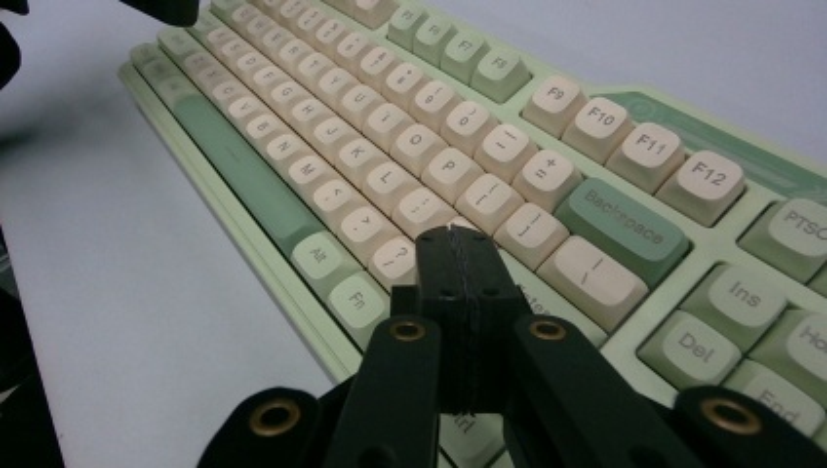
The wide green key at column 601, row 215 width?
0.017 meters
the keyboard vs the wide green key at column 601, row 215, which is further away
the keyboard
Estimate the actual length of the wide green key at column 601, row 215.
0.036 meters
